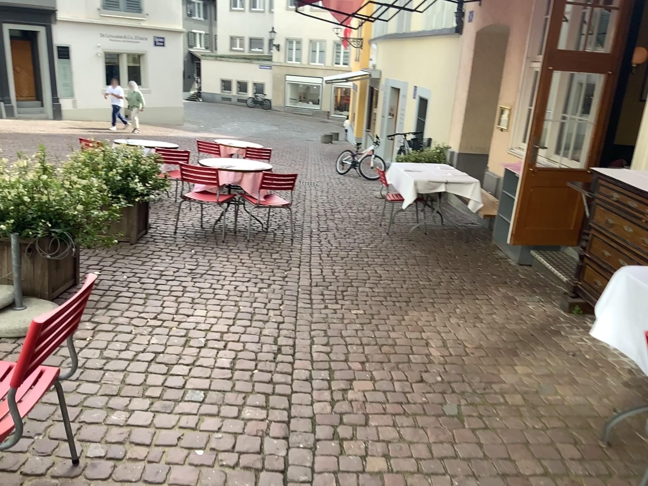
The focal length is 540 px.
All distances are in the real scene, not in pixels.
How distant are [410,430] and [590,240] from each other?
2.26 metres

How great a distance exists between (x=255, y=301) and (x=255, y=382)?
3.96ft

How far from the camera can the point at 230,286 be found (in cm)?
416

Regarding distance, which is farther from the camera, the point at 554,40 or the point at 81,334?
the point at 554,40

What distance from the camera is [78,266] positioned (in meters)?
3.80

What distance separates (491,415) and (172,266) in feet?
9.50

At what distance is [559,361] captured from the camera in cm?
315

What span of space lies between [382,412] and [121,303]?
195 centimetres

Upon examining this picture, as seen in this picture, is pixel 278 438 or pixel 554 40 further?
pixel 554 40

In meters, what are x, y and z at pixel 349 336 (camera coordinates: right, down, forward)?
(0.19, 0.59, 3.38)

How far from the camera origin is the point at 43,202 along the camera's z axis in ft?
11.1

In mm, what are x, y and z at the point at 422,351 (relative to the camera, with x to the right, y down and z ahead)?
(616, 643, 3195)

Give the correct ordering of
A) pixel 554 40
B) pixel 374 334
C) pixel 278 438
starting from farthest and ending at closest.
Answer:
pixel 554 40, pixel 374 334, pixel 278 438

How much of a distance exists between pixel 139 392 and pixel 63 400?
55 cm

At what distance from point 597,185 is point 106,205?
11.5 feet

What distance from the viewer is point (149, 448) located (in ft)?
7.00

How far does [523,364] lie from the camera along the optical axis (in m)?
3.08

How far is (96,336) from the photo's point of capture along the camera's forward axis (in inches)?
119

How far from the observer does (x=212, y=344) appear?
3.12 meters

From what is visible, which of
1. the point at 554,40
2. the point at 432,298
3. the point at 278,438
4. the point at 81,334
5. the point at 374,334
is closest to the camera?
the point at 278,438

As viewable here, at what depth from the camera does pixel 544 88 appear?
181 inches

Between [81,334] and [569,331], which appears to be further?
[569,331]

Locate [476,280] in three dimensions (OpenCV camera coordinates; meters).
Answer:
(1.36, 0.33, 4.68)
